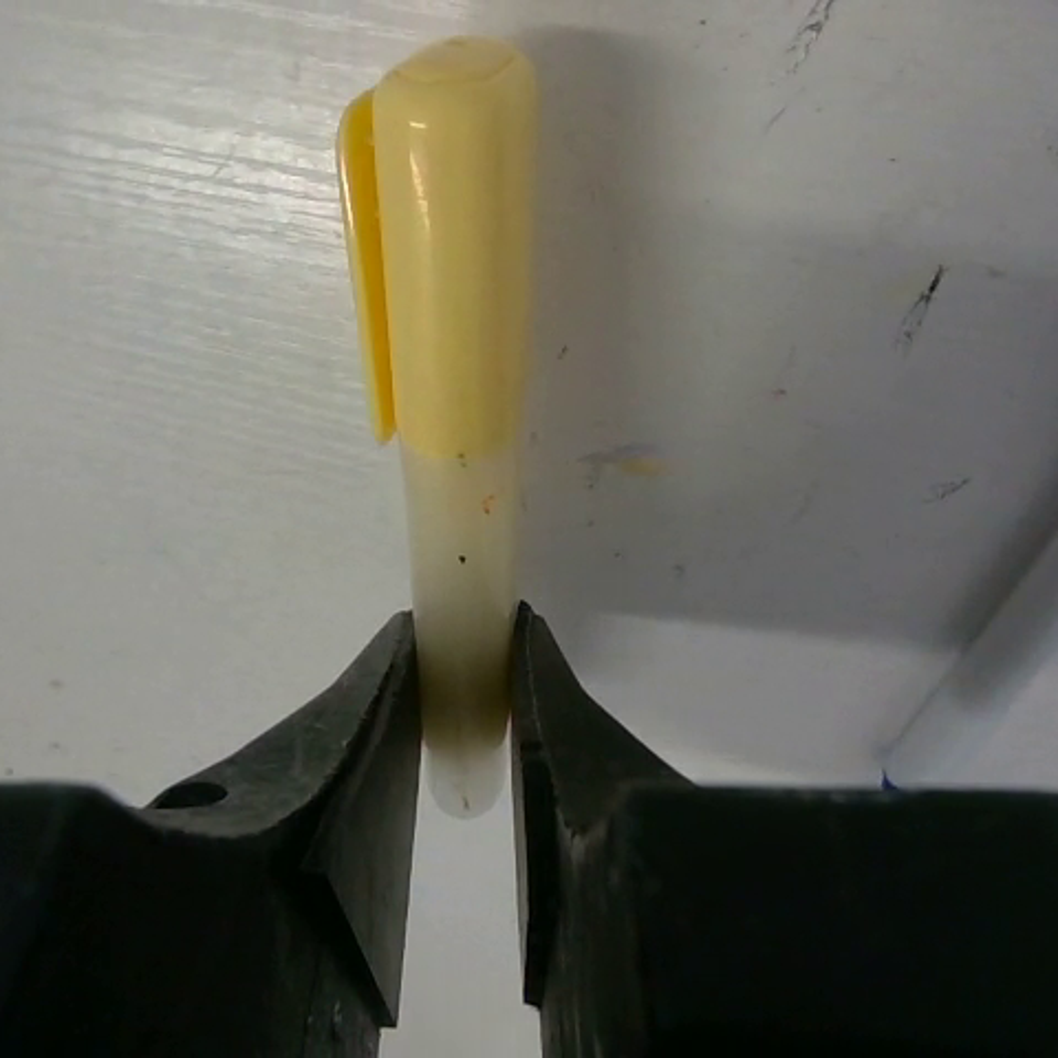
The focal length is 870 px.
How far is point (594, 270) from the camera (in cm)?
11.6
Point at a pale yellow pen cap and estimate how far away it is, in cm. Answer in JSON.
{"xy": [439, 142], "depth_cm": 8.6}
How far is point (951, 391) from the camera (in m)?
0.115
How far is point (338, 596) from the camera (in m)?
0.170
